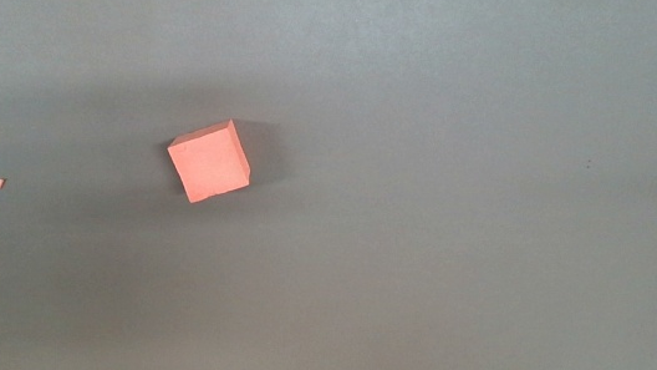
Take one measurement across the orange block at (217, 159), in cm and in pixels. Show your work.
True size ≈ 6.7 cm
Edges: (178, 172), (243, 151)
Size in the image = sqrt((243 - 178)^2 + (172 - 151)^2) = 68 px
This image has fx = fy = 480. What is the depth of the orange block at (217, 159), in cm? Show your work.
Depth = focal length * true size / size in the image = 480 * 6.7 / 68 = 47.3 cm
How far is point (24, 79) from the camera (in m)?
0.490
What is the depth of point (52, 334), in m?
0.591
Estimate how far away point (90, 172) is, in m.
0.524
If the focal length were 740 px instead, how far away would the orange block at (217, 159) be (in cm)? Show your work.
Depth = focal length * true size / size in the image = 740 * 6.7 / 68 = 72.9 cm
